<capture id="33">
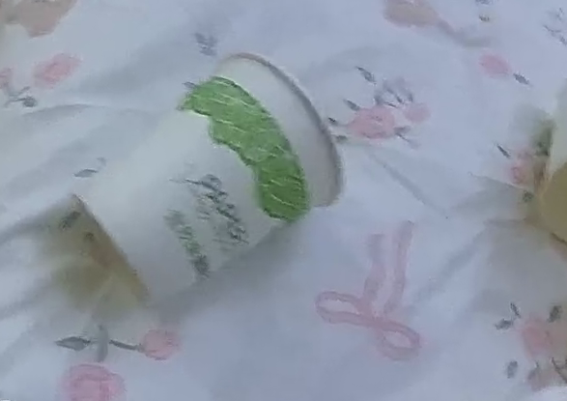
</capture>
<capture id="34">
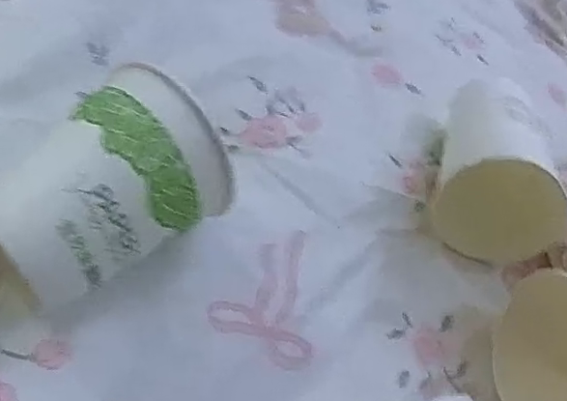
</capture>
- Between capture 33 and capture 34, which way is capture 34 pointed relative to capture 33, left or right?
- right
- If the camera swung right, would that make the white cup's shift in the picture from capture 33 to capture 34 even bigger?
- yes
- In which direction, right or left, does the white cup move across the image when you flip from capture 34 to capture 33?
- right
